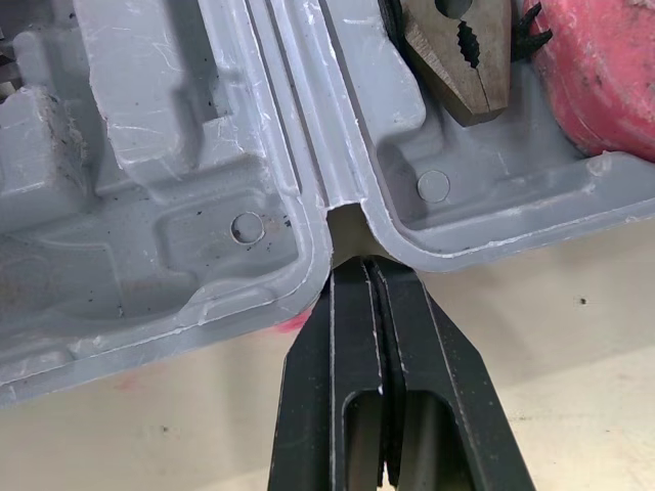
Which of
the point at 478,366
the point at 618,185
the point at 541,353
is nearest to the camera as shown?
the point at 478,366

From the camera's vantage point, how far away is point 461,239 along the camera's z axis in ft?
0.273

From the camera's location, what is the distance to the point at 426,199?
102 millimetres

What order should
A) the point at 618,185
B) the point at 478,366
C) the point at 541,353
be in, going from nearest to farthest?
the point at 478,366 < the point at 618,185 < the point at 541,353

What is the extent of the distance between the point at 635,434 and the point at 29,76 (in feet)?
0.599

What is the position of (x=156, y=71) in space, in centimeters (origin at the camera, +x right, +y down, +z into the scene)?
(-4.0, -4.0, 9.2)

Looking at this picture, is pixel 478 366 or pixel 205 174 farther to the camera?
pixel 205 174

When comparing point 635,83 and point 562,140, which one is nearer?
point 635,83

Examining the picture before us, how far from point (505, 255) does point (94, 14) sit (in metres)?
0.106

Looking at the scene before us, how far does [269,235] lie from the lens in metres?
0.104

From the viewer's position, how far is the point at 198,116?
0.094 meters

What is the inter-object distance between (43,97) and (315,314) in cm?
7.7

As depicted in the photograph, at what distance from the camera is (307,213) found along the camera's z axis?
3.30 inches

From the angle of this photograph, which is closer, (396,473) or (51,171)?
(396,473)

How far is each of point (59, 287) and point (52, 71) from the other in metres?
0.053

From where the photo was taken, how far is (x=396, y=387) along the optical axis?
2.37 inches

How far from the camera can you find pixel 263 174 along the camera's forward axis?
0.101 metres

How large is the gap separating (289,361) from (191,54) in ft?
0.255

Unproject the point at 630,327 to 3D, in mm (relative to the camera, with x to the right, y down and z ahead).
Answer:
(85, 23, 111)

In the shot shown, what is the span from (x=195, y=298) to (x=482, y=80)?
0.264 ft

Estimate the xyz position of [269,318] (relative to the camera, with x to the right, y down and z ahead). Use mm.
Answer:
(-12, 15, 81)

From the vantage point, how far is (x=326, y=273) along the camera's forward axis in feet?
0.266

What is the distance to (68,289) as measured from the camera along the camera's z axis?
0.335 feet
